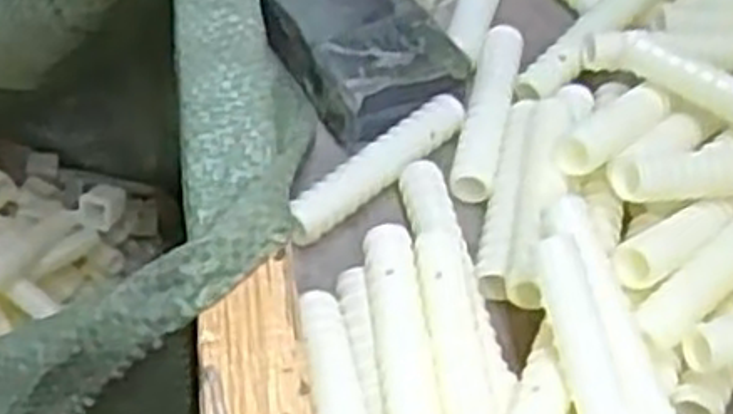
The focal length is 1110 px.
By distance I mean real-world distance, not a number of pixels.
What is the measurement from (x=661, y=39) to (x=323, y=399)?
0.189m

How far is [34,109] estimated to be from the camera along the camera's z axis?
745 mm

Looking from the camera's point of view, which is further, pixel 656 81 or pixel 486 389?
pixel 656 81

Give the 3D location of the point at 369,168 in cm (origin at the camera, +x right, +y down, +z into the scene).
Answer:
(0.1, -1.3, 36.4)

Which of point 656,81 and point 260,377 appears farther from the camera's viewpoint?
point 656,81

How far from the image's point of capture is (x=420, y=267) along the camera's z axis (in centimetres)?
32.4

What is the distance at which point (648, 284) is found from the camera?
0.330m

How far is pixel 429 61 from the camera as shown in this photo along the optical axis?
385 millimetres

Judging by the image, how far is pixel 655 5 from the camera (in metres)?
0.421

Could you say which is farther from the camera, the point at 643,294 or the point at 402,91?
the point at 402,91

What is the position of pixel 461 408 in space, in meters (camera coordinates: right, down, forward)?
(0.025, 0.053, 0.297)

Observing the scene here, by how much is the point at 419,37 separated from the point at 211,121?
87 mm

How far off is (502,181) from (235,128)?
0.293ft

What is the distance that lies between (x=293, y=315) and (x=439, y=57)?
121mm

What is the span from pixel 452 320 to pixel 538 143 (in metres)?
0.077

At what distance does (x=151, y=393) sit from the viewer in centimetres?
33.6

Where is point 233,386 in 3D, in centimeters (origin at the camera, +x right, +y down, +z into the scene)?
(-3.5, 4.7, 29.0)

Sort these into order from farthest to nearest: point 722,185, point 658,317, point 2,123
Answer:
point 2,123
point 722,185
point 658,317

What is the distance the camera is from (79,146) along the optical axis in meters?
0.748

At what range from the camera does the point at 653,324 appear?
323 millimetres

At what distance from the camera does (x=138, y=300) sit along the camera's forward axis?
309mm

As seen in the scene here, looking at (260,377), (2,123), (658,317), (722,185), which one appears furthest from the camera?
(2,123)

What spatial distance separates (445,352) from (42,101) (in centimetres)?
51.4
